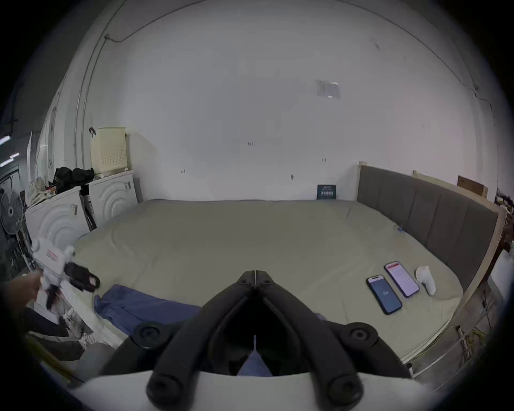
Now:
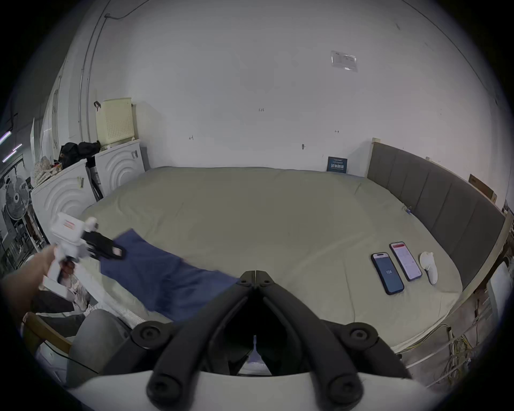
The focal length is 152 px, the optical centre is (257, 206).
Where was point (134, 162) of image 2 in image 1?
[127, 193]
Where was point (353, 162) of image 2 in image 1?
[342, 187]
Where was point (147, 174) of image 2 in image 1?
[140, 207]
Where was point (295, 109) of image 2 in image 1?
[283, 140]
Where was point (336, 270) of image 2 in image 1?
[332, 299]
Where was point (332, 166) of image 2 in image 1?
[321, 193]
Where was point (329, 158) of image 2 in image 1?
[318, 186]
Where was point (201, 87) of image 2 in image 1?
[193, 120]
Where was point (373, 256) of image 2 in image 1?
[368, 280]
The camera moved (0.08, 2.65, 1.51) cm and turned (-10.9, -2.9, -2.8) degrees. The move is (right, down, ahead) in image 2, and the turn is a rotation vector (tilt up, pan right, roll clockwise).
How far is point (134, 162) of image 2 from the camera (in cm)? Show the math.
In image 1: (127, 193)
Lens distortion: too large to triangulate
Depth ≈ 114.7 cm
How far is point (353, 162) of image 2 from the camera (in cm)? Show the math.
In image 1: (342, 187)
Lens distortion: too large to triangulate
Depth ≈ 109.8 cm
